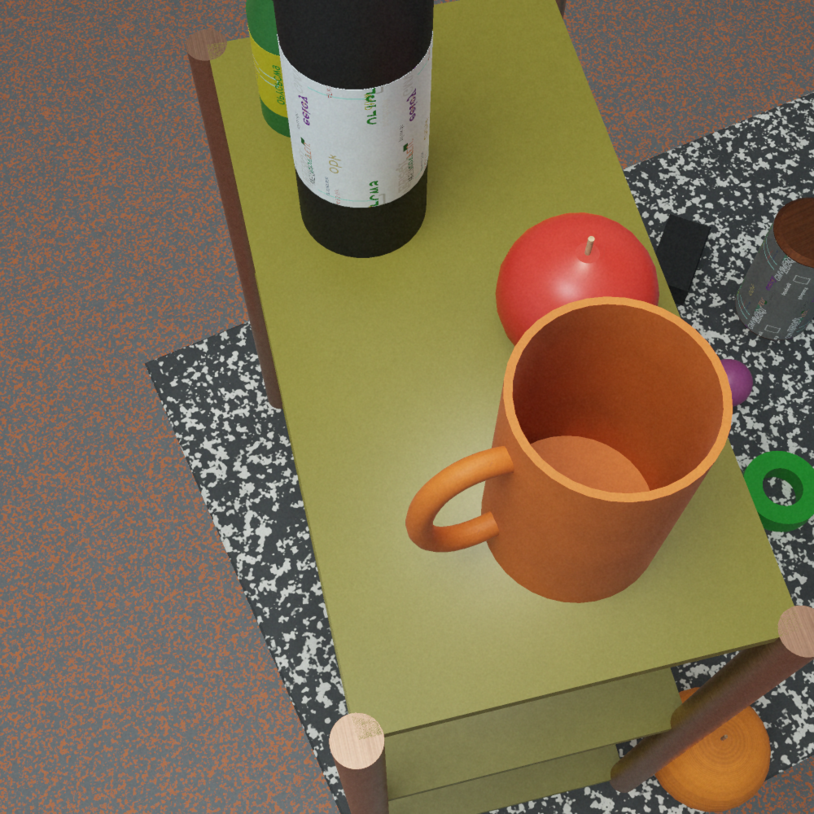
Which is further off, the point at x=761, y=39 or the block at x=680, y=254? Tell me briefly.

The point at x=761, y=39 is more distant.

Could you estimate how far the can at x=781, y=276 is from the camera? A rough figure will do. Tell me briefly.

Close to 909 mm.

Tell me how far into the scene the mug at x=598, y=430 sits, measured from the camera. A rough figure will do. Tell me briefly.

483 mm.

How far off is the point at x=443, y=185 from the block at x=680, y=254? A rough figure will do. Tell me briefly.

~494 mm

